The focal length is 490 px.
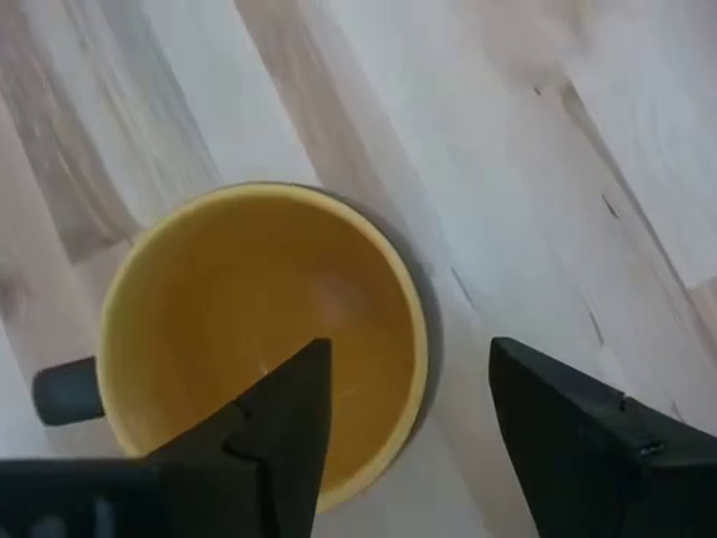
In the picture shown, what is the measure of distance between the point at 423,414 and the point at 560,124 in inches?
6.07

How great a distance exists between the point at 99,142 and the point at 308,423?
23.1 cm

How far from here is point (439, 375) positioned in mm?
226

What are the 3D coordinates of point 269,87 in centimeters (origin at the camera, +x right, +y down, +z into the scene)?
(-4.5, -9.2, 24.7)

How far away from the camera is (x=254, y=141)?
0.802ft

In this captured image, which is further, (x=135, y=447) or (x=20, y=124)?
(x=20, y=124)

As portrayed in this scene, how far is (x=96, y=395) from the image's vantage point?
0.471 feet

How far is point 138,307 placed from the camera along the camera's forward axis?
13.3 centimetres

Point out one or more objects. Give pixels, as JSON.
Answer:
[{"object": "black mug", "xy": [259, 336]}]

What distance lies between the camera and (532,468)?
0.278ft

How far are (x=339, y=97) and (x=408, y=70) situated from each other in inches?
1.45

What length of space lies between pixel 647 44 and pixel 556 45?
44mm

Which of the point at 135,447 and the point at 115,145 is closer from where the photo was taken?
the point at 135,447

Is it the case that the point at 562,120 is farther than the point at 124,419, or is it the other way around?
the point at 562,120

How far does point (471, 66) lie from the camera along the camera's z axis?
9.47 inches

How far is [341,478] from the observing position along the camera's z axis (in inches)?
4.85

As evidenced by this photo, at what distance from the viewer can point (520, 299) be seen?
22.7 centimetres

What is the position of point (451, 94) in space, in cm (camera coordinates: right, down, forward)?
(4.6, -8.6, 24.0)
